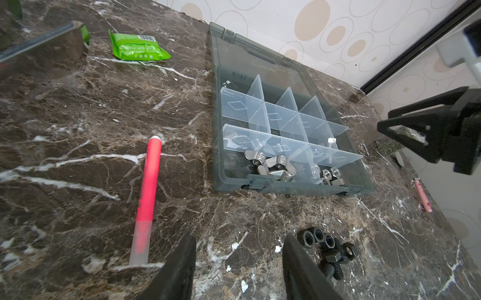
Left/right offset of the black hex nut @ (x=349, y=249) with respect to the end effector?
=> It's 0.175 meters to the right.
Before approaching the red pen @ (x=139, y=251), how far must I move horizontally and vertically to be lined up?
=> Correction is 0.095 meters to the left and 0.068 meters down.
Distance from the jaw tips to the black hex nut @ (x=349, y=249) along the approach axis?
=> Close to 0.106 meters.
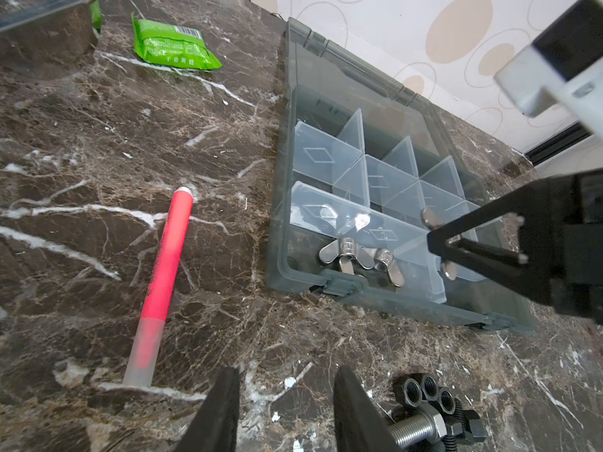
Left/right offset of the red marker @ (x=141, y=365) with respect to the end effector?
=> It's 0.086 meters to the left.
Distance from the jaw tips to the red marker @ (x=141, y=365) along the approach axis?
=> Close to 0.048 meters.
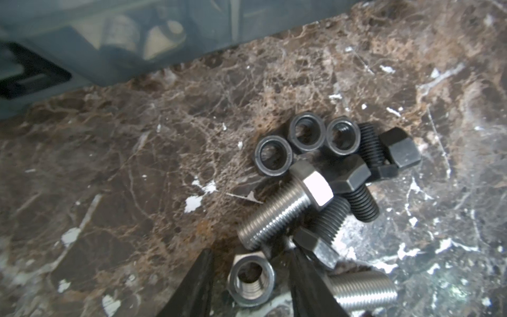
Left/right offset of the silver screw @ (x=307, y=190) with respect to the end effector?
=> It's 0.027 meters to the right.
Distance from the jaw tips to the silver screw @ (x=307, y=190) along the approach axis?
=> Close to 0.007 meters.
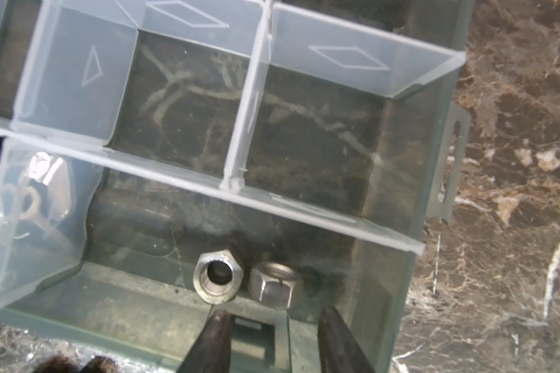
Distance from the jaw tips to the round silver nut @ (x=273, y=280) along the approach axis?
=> Close to 0.028 meters.
